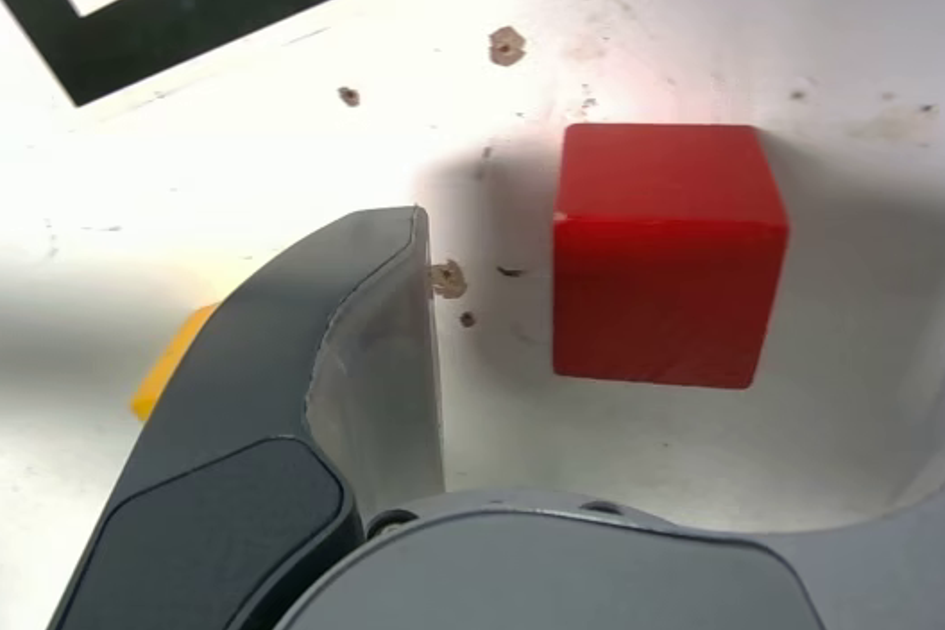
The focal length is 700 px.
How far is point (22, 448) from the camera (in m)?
0.293
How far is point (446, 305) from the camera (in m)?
0.197
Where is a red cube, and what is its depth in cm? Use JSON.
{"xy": [668, 255], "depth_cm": 12.5}
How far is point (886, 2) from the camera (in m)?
0.130
